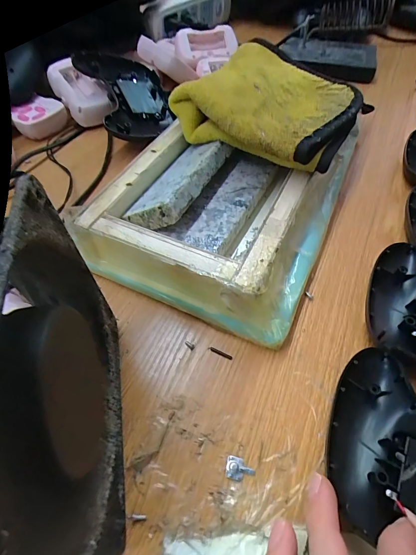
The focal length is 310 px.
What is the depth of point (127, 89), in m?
0.336
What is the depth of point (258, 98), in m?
0.249
